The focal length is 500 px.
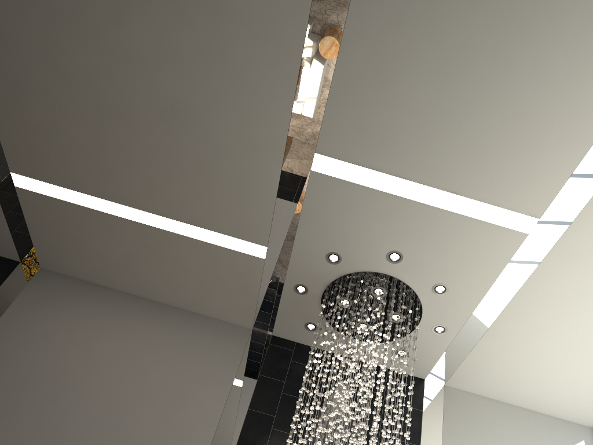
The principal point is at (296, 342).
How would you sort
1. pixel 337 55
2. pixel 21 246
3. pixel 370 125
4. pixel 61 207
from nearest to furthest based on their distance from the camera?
pixel 337 55 < pixel 370 125 < pixel 61 207 < pixel 21 246

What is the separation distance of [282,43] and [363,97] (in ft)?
2.70

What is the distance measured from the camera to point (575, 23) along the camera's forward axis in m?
3.71

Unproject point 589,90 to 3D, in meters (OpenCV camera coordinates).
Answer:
(2.36, -2.03, 4.02)

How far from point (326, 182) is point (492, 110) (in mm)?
1666

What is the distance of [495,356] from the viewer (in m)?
6.64

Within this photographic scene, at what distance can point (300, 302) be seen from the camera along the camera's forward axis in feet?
21.8

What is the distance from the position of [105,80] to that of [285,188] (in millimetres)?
2011

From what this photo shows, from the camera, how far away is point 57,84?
498cm

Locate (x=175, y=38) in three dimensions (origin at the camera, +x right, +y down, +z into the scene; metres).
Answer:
(-1.07, -2.68, 4.40)

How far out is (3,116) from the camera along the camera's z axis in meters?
5.41

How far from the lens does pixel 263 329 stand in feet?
23.8

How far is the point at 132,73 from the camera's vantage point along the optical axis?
15.5 ft

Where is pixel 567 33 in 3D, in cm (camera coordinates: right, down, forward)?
(204, -233, 376)

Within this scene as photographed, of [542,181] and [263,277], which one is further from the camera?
[263,277]

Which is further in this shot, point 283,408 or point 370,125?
point 283,408

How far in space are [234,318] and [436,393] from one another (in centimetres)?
310

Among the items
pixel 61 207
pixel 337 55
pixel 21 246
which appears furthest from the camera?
pixel 21 246

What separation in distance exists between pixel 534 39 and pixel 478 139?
2.80 ft

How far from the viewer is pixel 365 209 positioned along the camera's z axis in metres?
5.33

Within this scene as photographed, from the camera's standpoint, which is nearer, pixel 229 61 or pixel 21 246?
pixel 229 61

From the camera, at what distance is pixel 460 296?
19.6ft

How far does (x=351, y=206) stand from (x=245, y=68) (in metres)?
1.69
